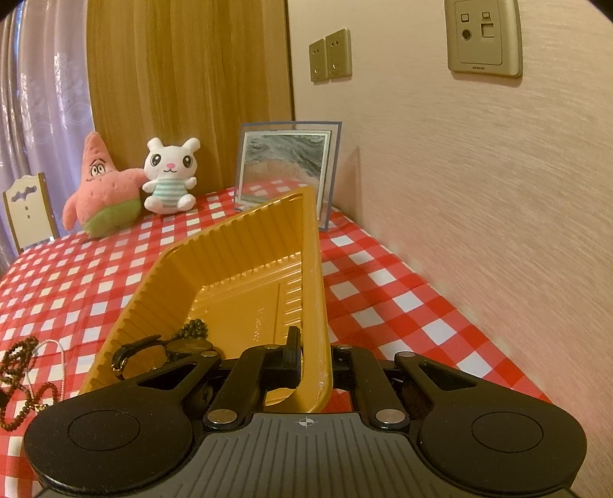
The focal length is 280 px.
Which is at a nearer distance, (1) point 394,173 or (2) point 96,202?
(1) point 394,173

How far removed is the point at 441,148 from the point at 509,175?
0.090 m

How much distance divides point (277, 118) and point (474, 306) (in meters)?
0.610

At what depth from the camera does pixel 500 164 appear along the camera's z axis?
19.0cm

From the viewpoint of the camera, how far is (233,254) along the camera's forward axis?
11.95 inches

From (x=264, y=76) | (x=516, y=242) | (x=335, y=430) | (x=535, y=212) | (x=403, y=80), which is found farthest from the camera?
(x=264, y=76)

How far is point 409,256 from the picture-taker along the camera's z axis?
361mm

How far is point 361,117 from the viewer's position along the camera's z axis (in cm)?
38.2

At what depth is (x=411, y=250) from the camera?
0.354 m

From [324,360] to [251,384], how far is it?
30mm

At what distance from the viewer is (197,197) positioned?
65.0cm

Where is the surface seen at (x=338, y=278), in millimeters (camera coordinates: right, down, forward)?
(41, 17, 349)

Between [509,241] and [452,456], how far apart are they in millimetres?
227

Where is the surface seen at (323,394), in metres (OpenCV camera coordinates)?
(0.006, 0.041, 0.085)

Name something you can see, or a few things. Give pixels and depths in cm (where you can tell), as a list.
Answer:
- wall (479, 192): 22.3 cm
- dark bead string (195, 328)
- necklace (19, 360)
- yellow tray (238, 245): 30.0 cm
- black watch (184, 347)

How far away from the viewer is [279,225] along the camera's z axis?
0.287 m

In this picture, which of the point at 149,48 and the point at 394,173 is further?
the point at 149,48

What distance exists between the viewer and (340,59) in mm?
370
